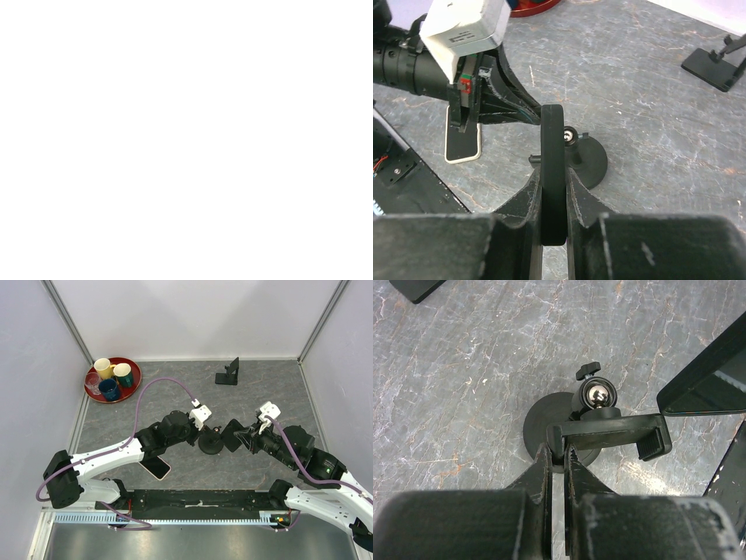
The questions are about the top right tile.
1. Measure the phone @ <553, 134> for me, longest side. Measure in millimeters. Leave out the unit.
70
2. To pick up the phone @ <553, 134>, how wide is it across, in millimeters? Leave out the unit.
12
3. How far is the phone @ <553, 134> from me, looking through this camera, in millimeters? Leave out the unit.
117
